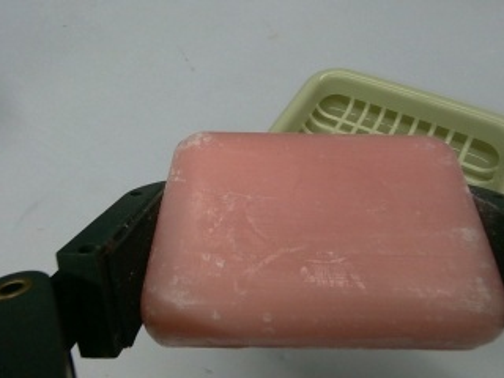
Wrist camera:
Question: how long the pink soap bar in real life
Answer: 74mm.

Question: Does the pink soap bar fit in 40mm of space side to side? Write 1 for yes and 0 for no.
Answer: 0

